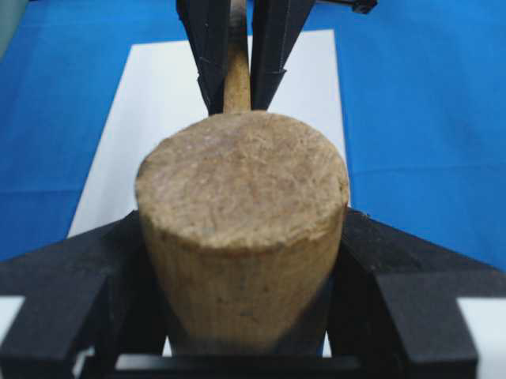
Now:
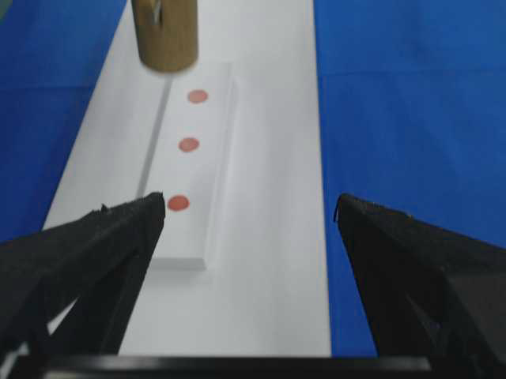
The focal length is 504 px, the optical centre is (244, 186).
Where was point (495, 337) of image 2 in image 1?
on the gripper
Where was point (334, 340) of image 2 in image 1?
out of view
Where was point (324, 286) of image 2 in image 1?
out of view
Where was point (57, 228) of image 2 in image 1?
on the gripper
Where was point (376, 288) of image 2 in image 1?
on the gripper
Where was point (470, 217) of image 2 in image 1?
out of view
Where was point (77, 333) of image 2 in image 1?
on the gripper
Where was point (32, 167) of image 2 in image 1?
hidden
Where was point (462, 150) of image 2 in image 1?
out of view
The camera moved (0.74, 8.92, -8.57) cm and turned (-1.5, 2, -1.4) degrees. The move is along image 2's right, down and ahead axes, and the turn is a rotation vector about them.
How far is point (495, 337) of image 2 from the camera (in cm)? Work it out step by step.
Match in image 1: it moves with the camera, so can't triangulate
Estimated depth ≈ 8.7 cm
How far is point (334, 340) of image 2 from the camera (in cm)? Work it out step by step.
Match in image 1: out of view, so can't triangulate
Estimated depth ≈ 32.8 cm
